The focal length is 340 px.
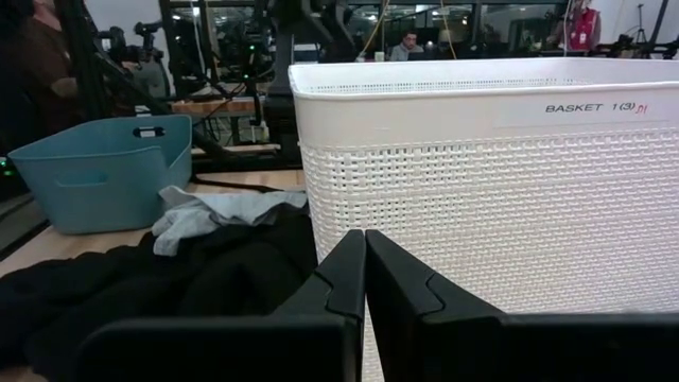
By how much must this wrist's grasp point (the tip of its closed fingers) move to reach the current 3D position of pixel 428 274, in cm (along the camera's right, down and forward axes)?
(0.9, 0.0, -3.5)

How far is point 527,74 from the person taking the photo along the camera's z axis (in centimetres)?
44.5

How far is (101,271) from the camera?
315mm

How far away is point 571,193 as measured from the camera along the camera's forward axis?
0.18m

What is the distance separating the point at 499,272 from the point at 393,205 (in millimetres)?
83

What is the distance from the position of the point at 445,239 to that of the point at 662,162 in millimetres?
119

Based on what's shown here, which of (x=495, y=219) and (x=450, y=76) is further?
(x=450, y=76)

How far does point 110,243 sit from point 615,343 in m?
0.55

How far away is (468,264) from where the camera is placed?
196mm

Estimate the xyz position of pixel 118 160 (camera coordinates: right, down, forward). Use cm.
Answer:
(-28.3, -3.7, 43.9)

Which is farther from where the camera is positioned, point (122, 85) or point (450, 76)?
point (122, 85)

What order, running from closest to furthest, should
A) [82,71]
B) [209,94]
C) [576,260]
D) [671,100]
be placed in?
[671,100], [576,260], [82,71], [209,94]

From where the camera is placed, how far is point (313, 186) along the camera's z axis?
6.79 inches

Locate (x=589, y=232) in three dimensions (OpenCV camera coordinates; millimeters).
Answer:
(143, 25, 194)

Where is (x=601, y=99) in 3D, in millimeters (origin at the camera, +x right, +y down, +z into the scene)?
(121, -42, 157)

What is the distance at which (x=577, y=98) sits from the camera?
156mm

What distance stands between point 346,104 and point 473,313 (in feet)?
0.35

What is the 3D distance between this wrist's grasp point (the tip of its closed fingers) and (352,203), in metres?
0.06

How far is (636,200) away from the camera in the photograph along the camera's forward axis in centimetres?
18.7

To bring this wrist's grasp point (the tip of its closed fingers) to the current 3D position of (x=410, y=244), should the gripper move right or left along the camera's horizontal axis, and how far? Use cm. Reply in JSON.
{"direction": "right", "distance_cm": 2.8}

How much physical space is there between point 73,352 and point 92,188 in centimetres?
28.8

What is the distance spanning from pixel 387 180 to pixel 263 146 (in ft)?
2.29

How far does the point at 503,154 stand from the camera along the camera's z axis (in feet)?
0.54

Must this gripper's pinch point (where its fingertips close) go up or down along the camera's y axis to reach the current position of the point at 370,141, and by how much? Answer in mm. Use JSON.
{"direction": "up", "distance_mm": 40}

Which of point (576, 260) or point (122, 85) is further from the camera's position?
point (122, 85)

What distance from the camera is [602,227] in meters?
0.19

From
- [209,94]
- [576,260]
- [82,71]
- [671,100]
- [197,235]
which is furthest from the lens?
[209,94]
